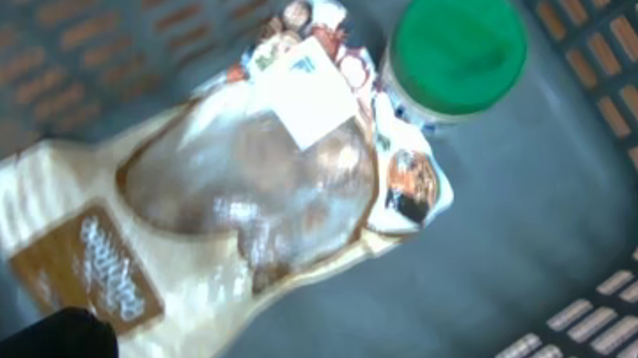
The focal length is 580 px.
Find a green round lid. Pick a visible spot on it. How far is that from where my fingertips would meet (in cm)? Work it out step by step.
Where the fingertips would meet: pixel (364, 343), depth ≈ 9.5 cm
Green round lid: pixel (458, 52), depth ≈ 28.3 cm
Ahead = object depth − fingertip depth = 28.3 − 9.5 = 18.8 cm
Right of the fingertips ≈ 4.4 cm
Down from the fingertips ≈ -7.7 cm
Total distance = √(ahead² + right² + down²) = √(18.8² + 4.4² + (-7.7)²) = 20.8 cm
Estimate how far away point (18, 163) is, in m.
0.308
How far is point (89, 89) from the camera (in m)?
0.298
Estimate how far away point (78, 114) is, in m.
0.315
